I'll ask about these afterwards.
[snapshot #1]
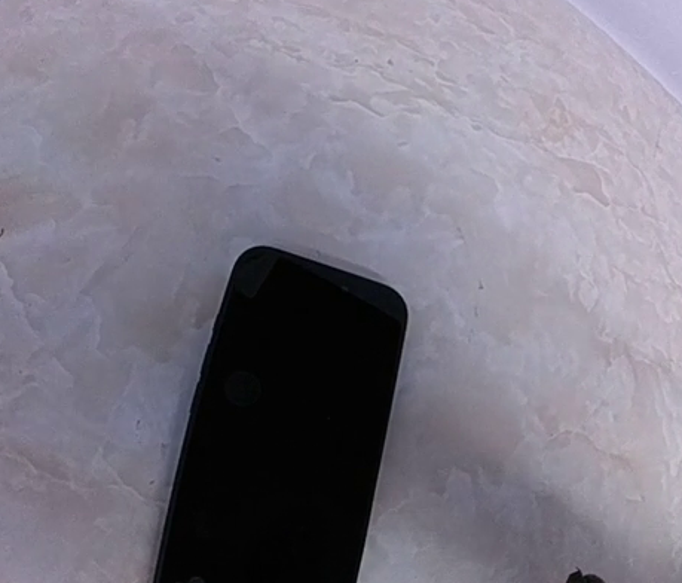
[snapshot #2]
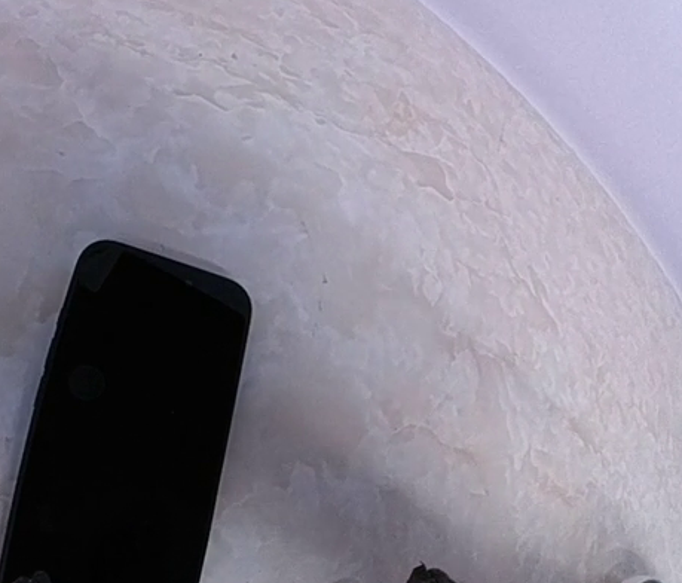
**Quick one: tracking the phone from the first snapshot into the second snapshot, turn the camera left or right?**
left

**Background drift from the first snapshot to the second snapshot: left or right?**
left

